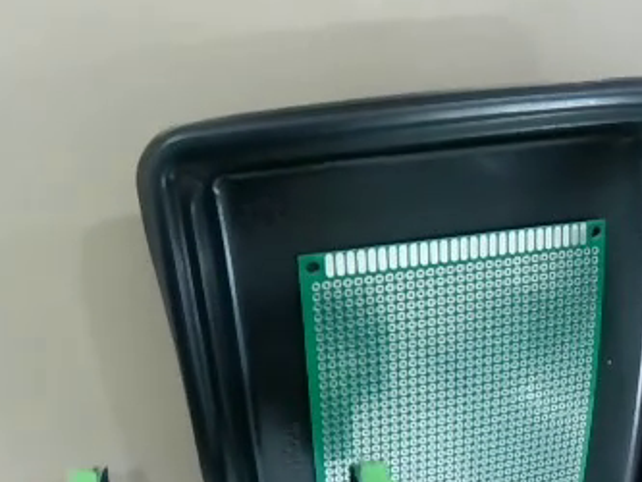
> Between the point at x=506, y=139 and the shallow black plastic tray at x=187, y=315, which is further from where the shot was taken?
The point at x=506, y=139 is the more distant one.
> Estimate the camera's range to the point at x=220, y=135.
It's 12.1 centimeters away.
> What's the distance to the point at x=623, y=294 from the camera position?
17.8 centimeters or so.
